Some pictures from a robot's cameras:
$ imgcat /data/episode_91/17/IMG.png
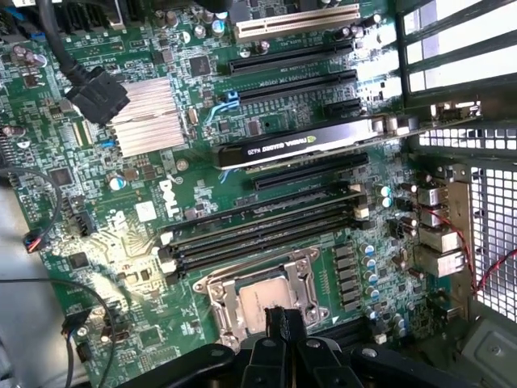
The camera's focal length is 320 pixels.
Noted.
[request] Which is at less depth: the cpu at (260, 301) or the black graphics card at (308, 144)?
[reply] The black graphics card.
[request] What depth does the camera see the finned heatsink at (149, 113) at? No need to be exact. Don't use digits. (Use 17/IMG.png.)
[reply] Twenty centimetres.
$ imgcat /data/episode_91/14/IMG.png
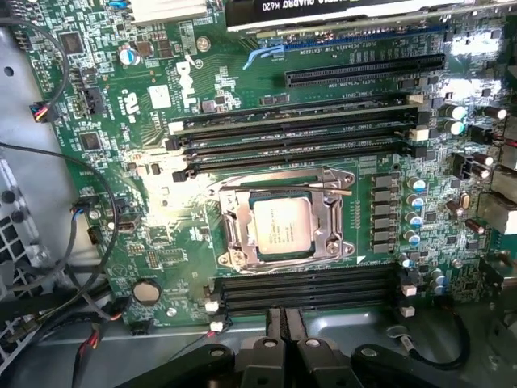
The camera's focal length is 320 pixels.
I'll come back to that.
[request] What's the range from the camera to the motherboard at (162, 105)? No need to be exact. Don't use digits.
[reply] Twenty centimetres.
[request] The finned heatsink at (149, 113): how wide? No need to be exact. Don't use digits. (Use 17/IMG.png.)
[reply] Four centimetres.
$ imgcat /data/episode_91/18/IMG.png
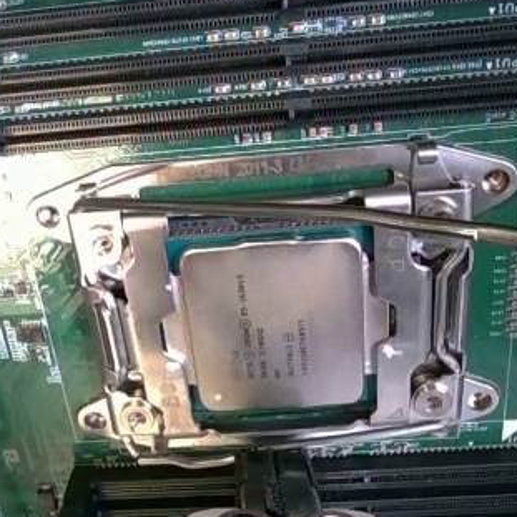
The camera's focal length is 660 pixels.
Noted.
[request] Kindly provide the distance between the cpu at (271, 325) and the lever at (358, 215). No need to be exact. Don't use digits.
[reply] Three centimetres.
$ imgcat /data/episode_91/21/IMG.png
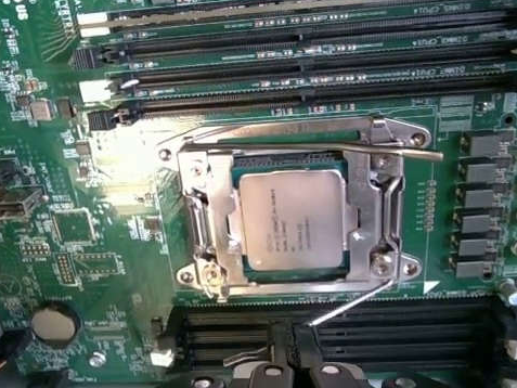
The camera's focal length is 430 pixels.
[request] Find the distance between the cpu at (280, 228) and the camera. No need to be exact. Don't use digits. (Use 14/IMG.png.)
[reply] Twenty-three centimetres.
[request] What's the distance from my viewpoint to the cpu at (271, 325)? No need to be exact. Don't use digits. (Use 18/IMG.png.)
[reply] Fourteen centimetres.
